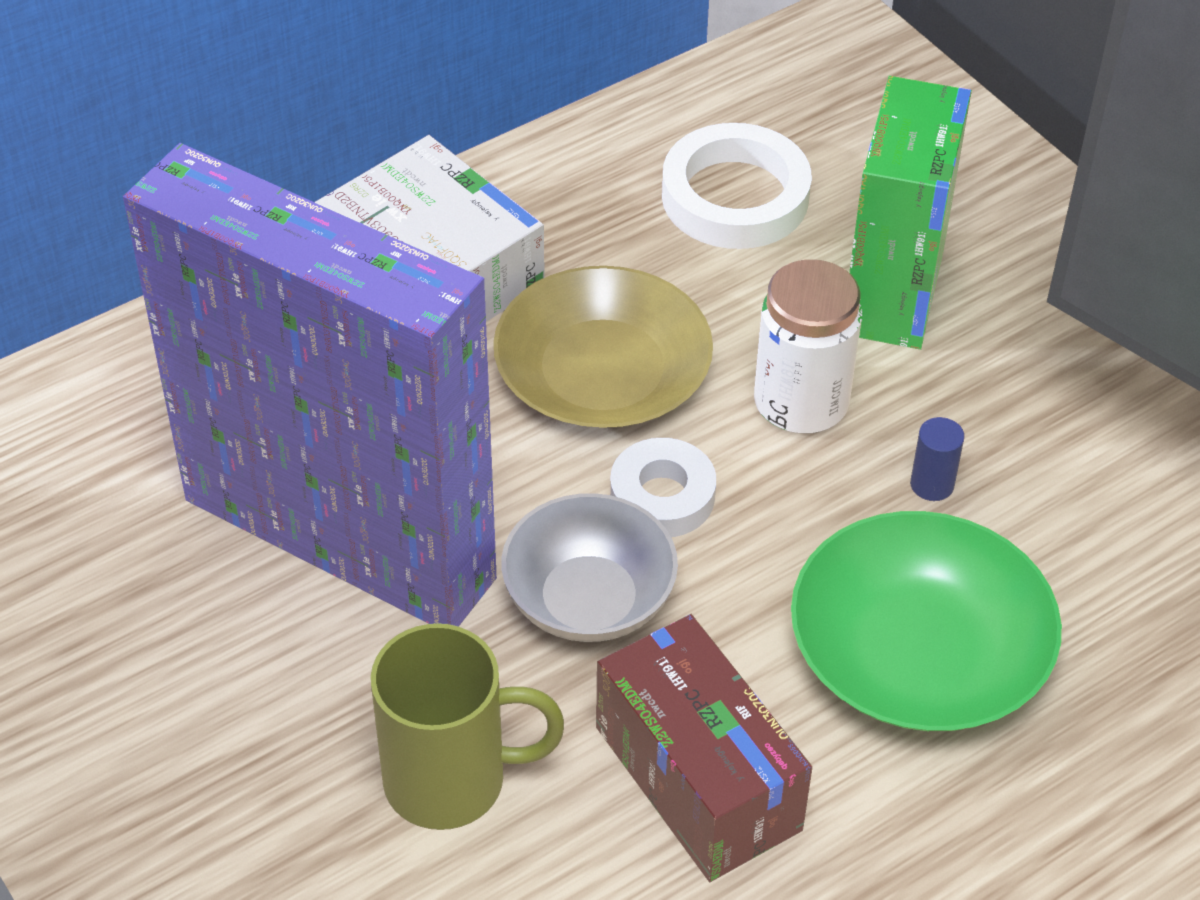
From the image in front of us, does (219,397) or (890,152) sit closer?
(219,397)

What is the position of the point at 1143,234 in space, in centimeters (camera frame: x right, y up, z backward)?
(32.5, 12.9, -136.7)

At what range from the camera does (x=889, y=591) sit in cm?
145.6

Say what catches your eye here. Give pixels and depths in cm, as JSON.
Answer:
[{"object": "jar", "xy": [807, 346], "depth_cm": 147.4}]

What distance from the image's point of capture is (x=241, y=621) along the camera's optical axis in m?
1.441

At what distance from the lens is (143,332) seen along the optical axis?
1.600m

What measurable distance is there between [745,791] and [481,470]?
9.85 inches

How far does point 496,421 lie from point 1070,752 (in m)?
0.442

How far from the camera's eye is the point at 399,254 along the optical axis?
49.73 inches

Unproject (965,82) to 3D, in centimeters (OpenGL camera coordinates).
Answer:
(28.5, 28.6, -177.9)

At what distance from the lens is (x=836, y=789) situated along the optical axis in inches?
53.78

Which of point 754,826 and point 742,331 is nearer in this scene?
point 754,826

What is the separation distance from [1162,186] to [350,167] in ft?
2.747

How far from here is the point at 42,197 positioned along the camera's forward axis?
1783 mm

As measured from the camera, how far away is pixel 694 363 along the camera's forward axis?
1562 mm

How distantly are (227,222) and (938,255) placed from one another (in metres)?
0.513

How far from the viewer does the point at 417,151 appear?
1.633m

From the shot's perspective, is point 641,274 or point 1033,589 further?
point 641,274
